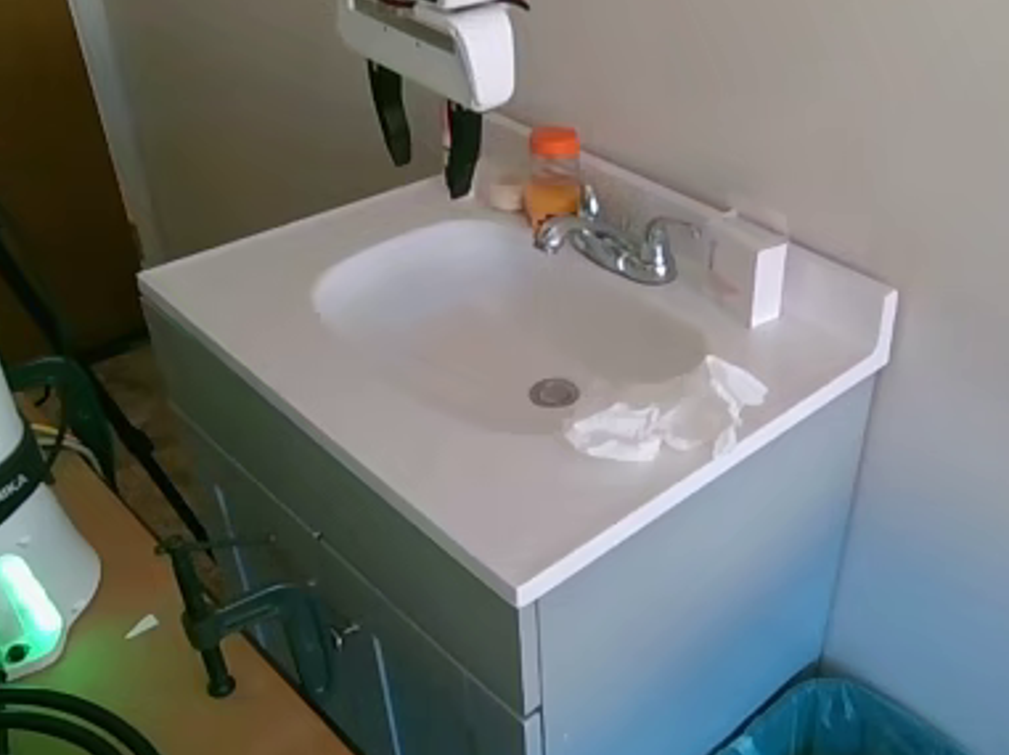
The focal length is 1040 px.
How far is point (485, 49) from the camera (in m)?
0.80
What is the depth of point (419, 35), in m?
0.83
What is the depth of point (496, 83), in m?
0.82
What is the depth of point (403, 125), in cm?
94.0
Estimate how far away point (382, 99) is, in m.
0.92
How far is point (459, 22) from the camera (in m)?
0.78
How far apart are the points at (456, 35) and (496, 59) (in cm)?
3.4
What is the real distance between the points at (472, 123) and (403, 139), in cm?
10.9
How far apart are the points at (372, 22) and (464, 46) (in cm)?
13.3
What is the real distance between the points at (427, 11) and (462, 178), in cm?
14.9
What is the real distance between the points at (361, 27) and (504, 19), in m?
0.16
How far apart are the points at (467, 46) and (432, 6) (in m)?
0.04
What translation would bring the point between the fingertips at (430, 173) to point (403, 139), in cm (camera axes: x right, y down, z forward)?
-2.6, -3.4, 1.0
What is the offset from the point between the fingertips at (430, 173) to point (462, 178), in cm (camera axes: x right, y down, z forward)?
3.5, 1.2, -3.6
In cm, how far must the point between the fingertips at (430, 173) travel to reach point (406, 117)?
5.5
